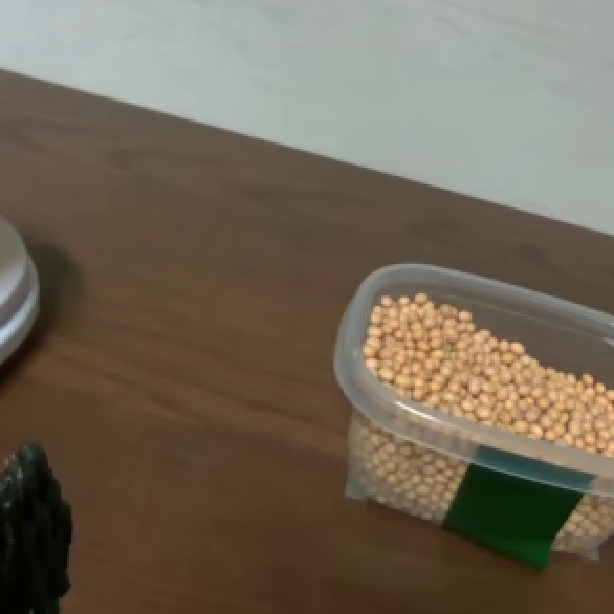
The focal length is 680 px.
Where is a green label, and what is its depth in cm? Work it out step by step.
Position in the image: (512, 510)
Edge pixels: (465, 478), (564, 522)
Apparent span = sqrt((564 - 465)**2 + (522 - 478)**2) = 108 px
Actual span ~ 4.5 cm
Distance = focal length * actual span / apparent span = 680 * 4.5 / 108 = 28.3 cm
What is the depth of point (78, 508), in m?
0.269
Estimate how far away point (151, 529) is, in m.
0.269
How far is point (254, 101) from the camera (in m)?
0.598
